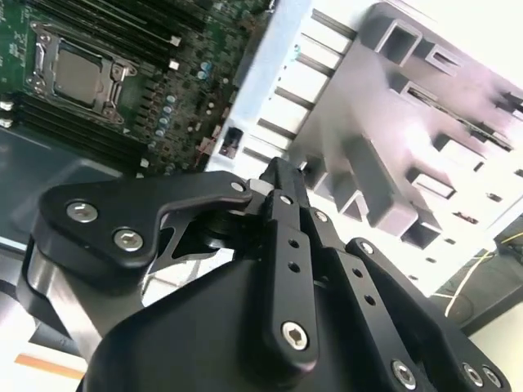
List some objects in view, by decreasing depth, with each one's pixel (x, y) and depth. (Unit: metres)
- black memory slot: [35, 106]; 0.342 m
- gray metal fixture plate: [368, 96]; 0.337 m
- green computer motherboard: [131, 86]; 0.329 m
- black memory slot: [126, 42]; 0.305 m

